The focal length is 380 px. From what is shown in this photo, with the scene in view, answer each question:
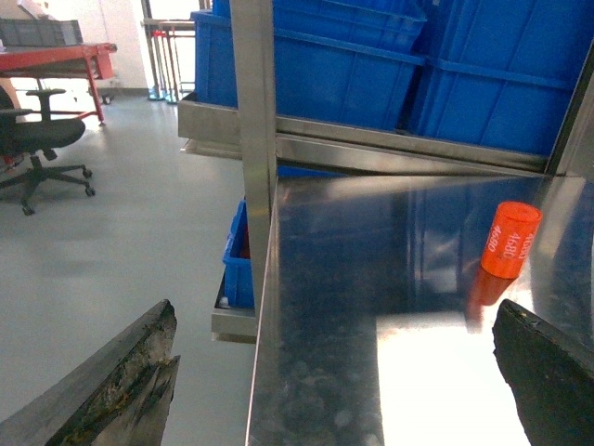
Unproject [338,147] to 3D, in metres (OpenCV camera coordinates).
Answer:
(0.068, -0.164, 0.717)

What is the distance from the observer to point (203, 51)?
2.388ft

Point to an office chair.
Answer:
(42,143)

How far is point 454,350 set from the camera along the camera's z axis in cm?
35.2

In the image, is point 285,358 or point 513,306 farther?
point 285,358

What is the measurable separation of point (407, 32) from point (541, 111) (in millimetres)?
321

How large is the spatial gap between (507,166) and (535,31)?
25.4cm

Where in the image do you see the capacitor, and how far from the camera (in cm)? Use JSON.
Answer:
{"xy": [510, 240], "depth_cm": 43.0}

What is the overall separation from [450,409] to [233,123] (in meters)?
0.612

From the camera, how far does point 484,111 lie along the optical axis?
76.5 cm

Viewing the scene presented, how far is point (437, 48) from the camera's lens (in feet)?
2.389

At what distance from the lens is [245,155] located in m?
0.710

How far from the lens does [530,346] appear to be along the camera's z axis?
85mm

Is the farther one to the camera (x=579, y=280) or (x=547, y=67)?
(x=547, y=67)

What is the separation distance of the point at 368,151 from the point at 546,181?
0.358m

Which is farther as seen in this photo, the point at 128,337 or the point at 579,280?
the point at 579,280

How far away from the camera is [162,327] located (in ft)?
0.302

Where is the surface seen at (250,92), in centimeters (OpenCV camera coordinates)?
(-9.2, -24.4, 64.9)

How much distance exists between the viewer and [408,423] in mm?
286
